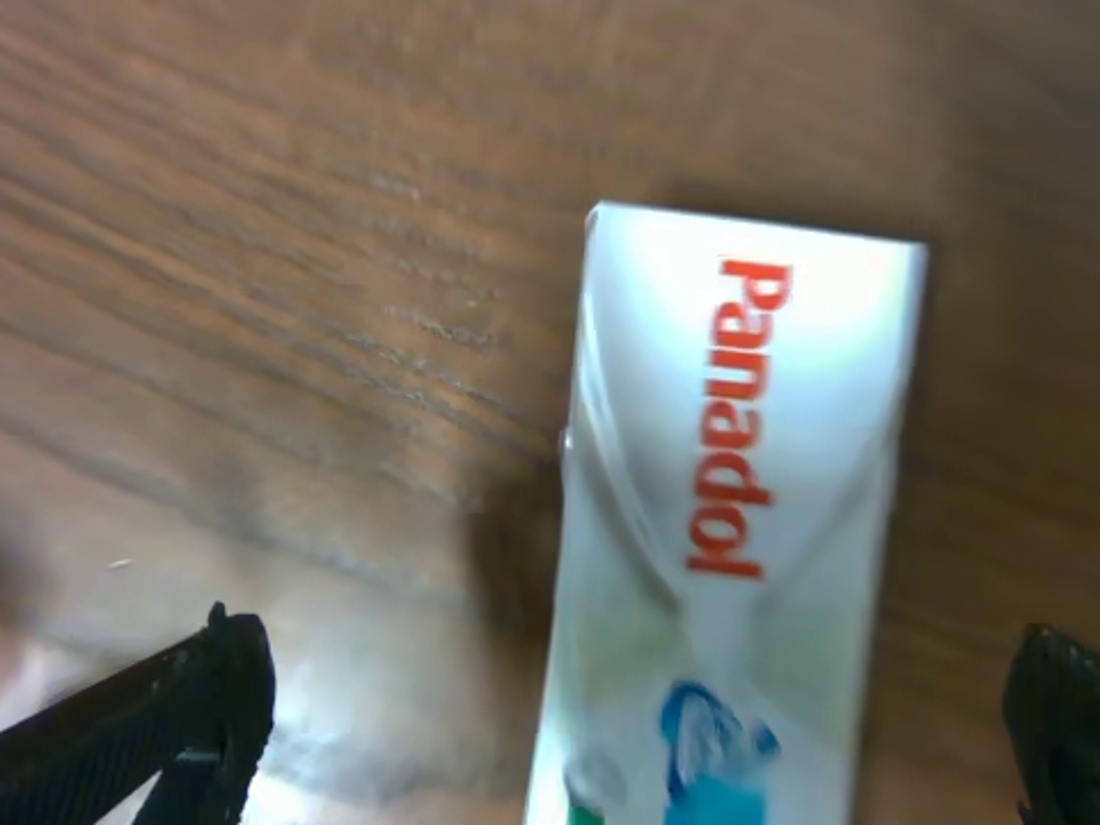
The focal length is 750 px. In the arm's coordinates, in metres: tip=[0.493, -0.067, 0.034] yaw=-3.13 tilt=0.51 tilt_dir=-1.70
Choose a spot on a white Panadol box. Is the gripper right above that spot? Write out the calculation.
White Panadol box: at (725, 528)
Spot straight below the gripper: (628, 651)
Offset right in the image ≈ 0.015 m
Offset up in the image ≈ 0.019 m
Image right, in the arm's axes = (cos(yaw), sin(yaw)) = (cos(-3.13), sin(-3.13)) = (-1.000, -0.012)
Image up, in the arm's axes = (-sin(yaw), cos(yaw)) = (0.012, -1.000)
Move = offset right × image right + offset up × image up = 0.015 × (-1.000, -0.012) + 0.019 × (0.012, -1.000) = (-0.015, -0.019) m
Target = tip + move = (0.493, -0.067) + (-0.015, -0.019) = (0.478, -0.086) m
Length of the move = √((-0.015)² + (-0.019)²) = 0.024 m
Lined up (within 0.02 m)? 0.024 ≥ 0.02, so no
